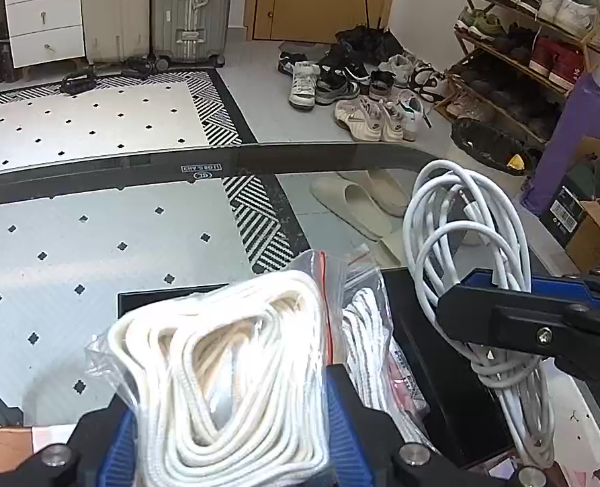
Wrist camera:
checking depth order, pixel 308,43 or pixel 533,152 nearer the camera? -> pixel 533,152
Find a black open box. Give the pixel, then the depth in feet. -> 442,360, 0.7 feet
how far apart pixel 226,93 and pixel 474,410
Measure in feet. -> 5.2
